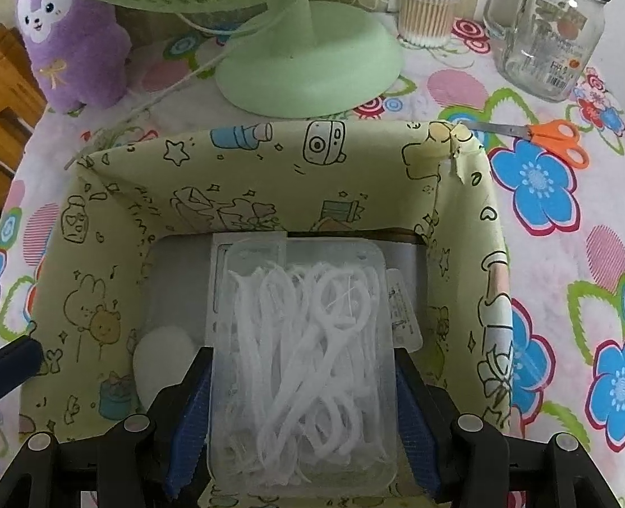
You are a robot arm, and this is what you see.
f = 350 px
what is distance of the floss-pick case at (305, 361) to the camera
Approx. 104 millimeters.

How far into the scene is the storage box at (282, 164), counting from the camera?
Approx. 147 millimeters.

How far back from the lens is the point at (168, 473)?
Approx. 59 millimeters.

Need to know if the point at (101, 356) is further from the camera than the point at (568, 201). (yes/no)
No.

Roughly how far is the storage box at (282, 164) from the point at (538, 387) in the actual scene?
Approx. 201 millimeters.

What distance is there between the floss-pick case at (305, 361) and the point at (249, 379)?
Approx. 19 millimeters.

So which is further, the point at (538, 387) or the point at (410, 159)?
The point at (538, 387).

